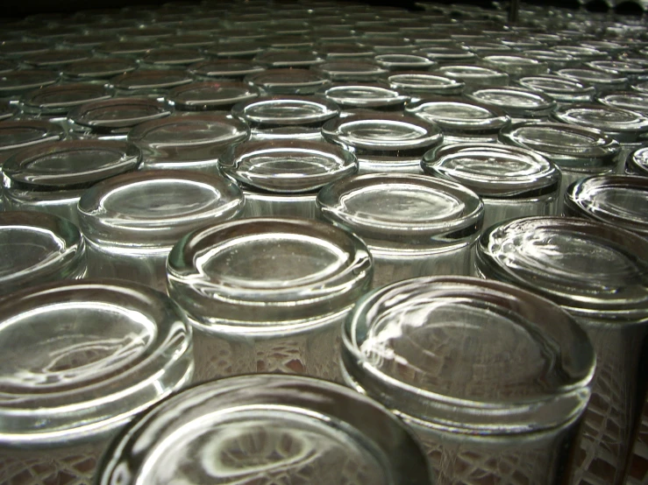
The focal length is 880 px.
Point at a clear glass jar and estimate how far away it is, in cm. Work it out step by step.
Pixel: (267, 294)
Edges: (176, 301), (367, 285)
Span in the image = sqrt((367 - 176)^2 + (301 - 285)^2) = 192 px
Real span: about 5.8 cm
Depth = focal length * real span / span in the image = 880 * 5.8 / 192 = 26.6 cm
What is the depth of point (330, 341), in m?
0.27
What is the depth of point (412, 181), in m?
0.35
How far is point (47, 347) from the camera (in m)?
0.25
